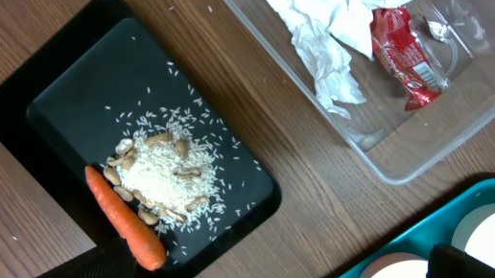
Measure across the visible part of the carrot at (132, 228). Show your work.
Physical span ≈ 13.1 cm
Endpoints: (91, 166), (159, 267)
Span in the image = √((159 - 91)² + (267 - 166)²) = 122 px
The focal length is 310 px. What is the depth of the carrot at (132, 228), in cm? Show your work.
Distance = focal length × physical span / span in the image = 310 × 13.1 / 122 = 33.3 cm
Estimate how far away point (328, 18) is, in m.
0.296
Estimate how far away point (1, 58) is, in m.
0.333
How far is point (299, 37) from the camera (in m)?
0.307
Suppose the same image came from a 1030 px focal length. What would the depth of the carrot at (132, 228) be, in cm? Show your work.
Distance = focal length × physical span / span in the image = 1030 × 13.1 / 122 = 110.6 cm
